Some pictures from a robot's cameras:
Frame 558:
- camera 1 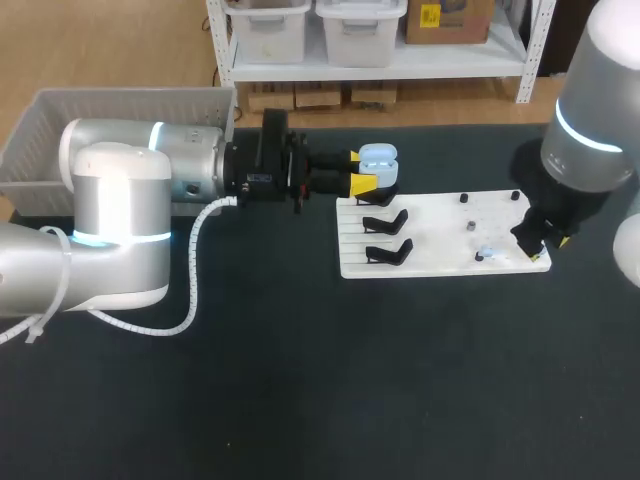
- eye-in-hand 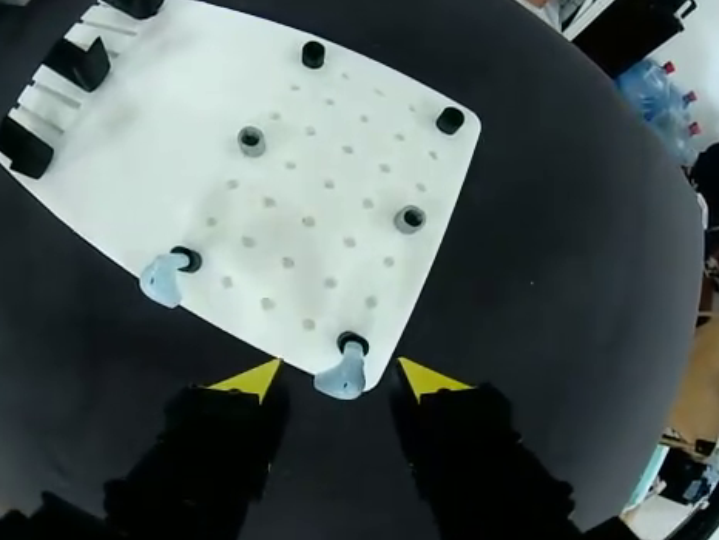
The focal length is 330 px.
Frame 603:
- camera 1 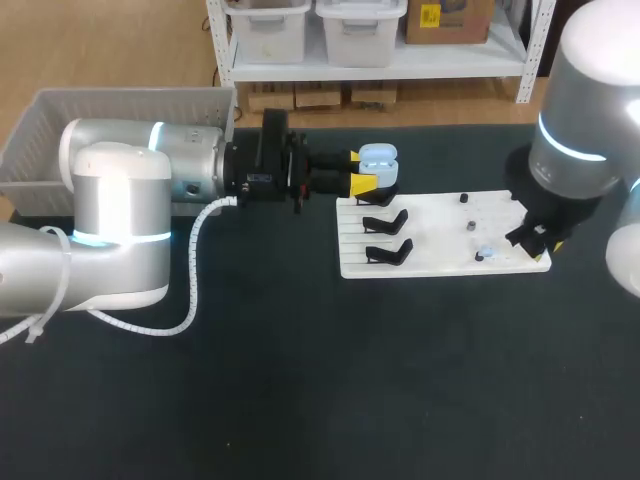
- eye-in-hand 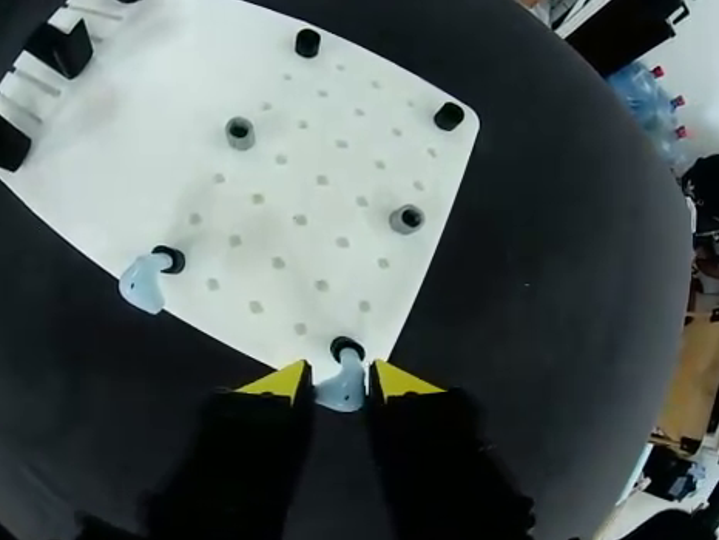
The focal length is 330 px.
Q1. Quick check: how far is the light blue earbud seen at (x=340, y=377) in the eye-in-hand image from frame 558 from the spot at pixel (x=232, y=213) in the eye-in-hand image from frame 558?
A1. Roughly 8.5 centimeters

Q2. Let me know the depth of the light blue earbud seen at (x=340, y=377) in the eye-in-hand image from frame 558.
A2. Roughly 10.8 centimeters

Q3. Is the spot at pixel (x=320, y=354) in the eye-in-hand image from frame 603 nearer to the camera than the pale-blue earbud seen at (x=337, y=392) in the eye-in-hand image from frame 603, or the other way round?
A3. The pale-blue earbud seen at (x=337, y=392) in the eye-in-hand image from frame 603

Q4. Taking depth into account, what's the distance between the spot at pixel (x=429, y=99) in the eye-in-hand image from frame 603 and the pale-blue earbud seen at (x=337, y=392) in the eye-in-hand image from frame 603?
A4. Roughly 14.5 centimeters

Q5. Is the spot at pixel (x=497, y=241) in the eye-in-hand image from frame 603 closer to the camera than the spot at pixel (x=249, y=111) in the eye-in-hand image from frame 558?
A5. No

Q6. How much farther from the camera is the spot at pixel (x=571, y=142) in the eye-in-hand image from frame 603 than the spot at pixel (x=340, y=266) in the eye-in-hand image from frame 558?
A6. 4.4 centimeters

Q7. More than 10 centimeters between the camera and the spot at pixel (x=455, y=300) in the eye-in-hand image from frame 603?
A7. Yes

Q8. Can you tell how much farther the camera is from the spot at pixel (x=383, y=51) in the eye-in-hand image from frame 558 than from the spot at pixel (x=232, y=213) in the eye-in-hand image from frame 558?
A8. Roughly 2.8 centimeters

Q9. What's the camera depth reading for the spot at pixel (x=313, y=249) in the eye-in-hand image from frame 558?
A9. Roughly 14.3 centimeters

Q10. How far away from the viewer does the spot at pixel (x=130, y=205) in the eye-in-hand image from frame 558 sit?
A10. Roughly 12.7 centimeters

